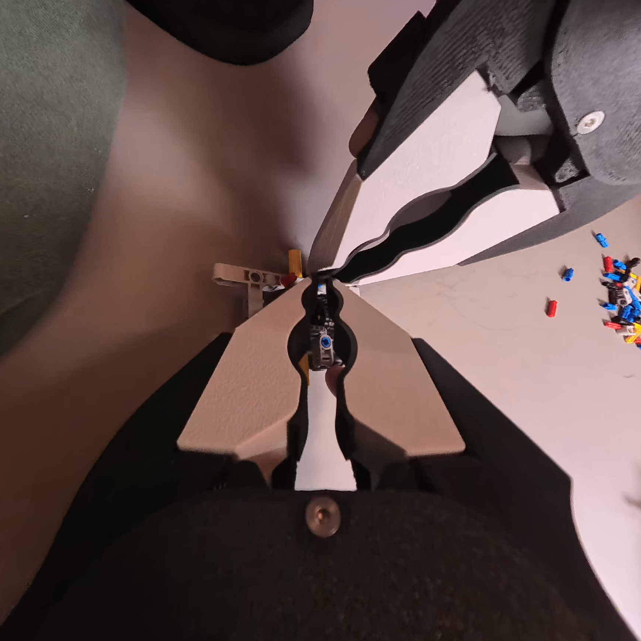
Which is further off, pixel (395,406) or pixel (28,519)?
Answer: pixel (28,519)
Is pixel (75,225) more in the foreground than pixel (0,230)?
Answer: no
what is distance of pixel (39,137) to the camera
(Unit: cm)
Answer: approximately 11.6 cm
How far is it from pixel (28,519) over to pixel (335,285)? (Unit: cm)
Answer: approximately 14.8 cm
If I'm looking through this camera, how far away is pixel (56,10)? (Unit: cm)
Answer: approximately 11.6 cm
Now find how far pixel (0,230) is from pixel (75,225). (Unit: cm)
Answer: approximately 2.7 cm
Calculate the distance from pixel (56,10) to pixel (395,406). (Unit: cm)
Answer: approximately 19.6 cm
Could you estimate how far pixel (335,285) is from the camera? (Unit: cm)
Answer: approximately 12.4 cm
